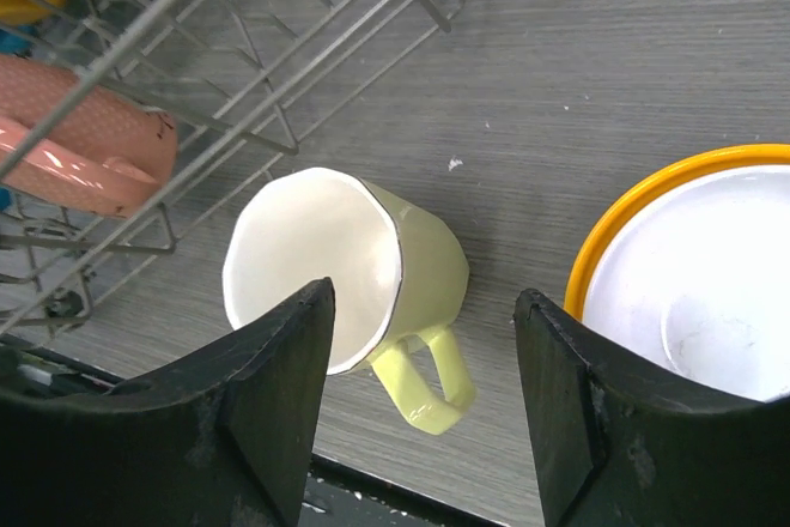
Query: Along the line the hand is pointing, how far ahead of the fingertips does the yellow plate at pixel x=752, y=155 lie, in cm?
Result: It's 4.8 centimetres.
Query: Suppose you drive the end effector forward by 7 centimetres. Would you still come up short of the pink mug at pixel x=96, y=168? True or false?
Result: True
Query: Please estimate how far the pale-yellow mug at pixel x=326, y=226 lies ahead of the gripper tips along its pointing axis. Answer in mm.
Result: That'd be 69 millimetres.
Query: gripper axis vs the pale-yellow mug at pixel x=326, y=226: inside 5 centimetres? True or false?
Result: False
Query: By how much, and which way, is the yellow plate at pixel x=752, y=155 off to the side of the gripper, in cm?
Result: It comes to 10.9 centimetres to the right.
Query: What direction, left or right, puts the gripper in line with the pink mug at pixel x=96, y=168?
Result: Hmm, left.
